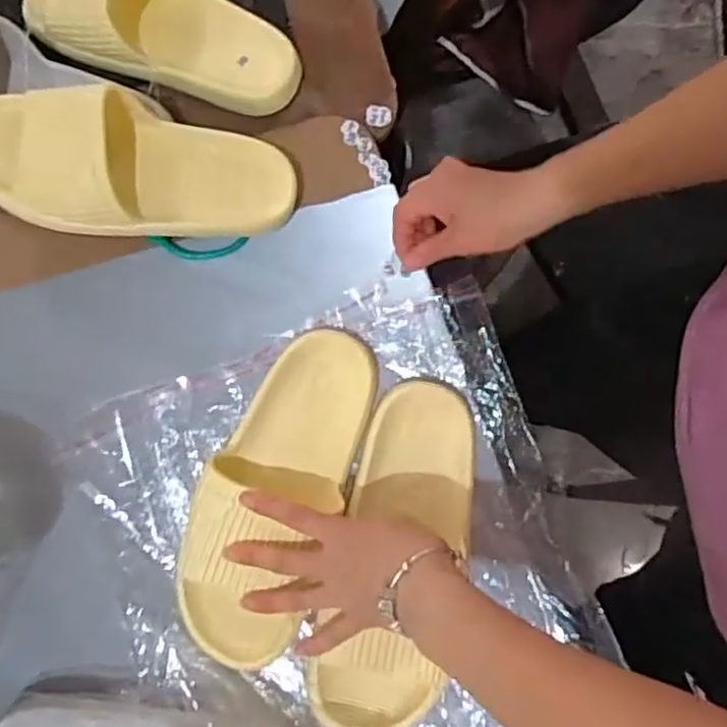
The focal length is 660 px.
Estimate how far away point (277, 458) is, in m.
0.468
